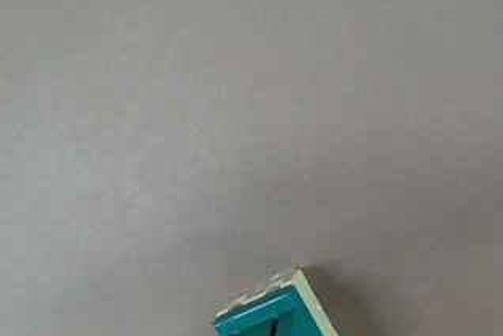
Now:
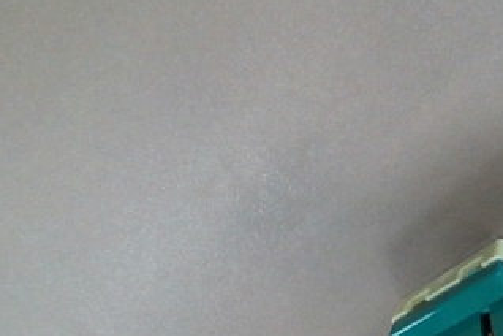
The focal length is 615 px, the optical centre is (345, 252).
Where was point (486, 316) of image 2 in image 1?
[276, 320]
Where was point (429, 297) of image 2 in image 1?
[244, 302]
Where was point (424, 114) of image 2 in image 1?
[257, 179]
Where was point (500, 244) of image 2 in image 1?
[297, 273]
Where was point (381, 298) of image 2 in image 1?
[214, 297]
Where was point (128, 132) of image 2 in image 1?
[38, 146]
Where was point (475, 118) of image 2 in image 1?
[290, 187]
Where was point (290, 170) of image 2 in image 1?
[159, 198]
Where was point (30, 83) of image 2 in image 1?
out of view
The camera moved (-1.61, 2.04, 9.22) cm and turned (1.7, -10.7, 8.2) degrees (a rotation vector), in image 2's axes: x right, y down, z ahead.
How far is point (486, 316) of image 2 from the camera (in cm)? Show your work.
Match in image 1: (276, 320)
Lens distortion: small
Without the rotation = (276, 320) rotated by (-1.7, 10.7, -8.2) degrees = (403, 339)
Disparity in x = 403 − 486 = -83 px
Pixels from centre = 403 − 345 = 58 px
Depth = (focal length × move right − pixels from centre × move ahead) ÷ disparity = (615 × (-1.61) − 58 × 9.22) ÷ (-83) = (-990.15 − 534.76) ÷ (-83) = -1524.91 ÷ (-83) = 18.4 cm
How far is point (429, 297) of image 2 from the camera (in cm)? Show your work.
Match in image 1: (244, 302)
Lens distortion: small
Without the rotation = (244, 302) rotated by (-1.7, 10.7, -8.2) degrees = (369, 325)
Disparity in x = 369 − 429 = -60 px
Pixels from centre = 369 − 345 = 24 px
Depth = (focal length × move right − pixels from centre × move ahead) ÷ disparity = (615 × (-1.61) − 24 × 9.22) ÷ (-60) = (-990.15 − 221.28) ÷ (-60) = -1211.43 ÷ (-60) = 20.2 cm
